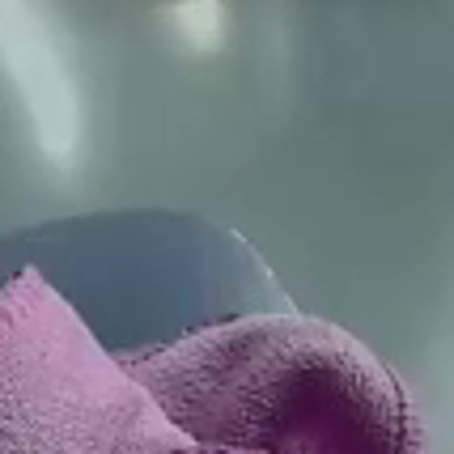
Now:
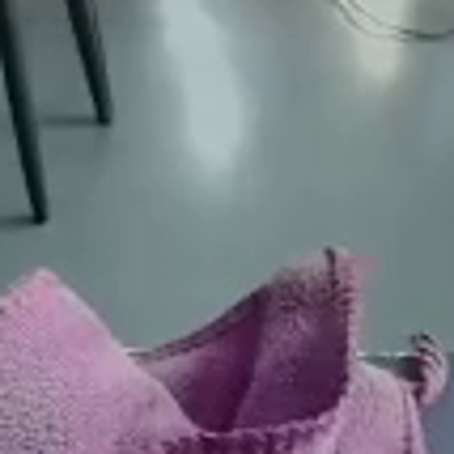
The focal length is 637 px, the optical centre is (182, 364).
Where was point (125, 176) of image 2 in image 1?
out of view
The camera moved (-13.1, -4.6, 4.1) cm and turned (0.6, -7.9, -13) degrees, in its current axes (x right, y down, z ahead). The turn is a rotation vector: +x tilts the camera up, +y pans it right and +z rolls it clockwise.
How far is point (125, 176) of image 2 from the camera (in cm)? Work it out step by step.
In image 1: out of view, so can't triangulate
Depth ≈ 98.0 cm
